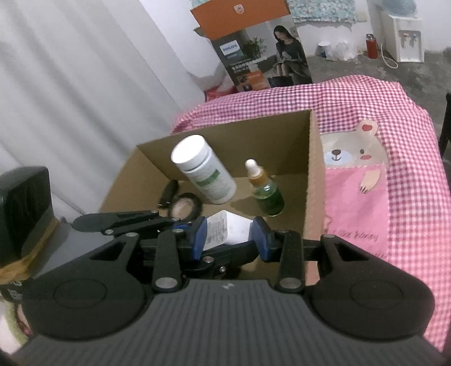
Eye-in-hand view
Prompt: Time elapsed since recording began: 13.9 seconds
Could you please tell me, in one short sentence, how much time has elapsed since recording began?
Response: 13.9 seconds have elapsed since recording began.

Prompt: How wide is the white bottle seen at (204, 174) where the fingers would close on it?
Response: 5.2 centimeters

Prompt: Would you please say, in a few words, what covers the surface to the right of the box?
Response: A pink and white checked cloth

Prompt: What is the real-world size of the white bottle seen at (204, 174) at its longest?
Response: 11.9 centimeters

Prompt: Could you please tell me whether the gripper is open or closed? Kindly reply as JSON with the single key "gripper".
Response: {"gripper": "open"}

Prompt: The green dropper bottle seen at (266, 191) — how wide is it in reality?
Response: 2.9 centimeters

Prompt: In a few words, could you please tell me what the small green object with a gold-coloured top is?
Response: A small green bottle

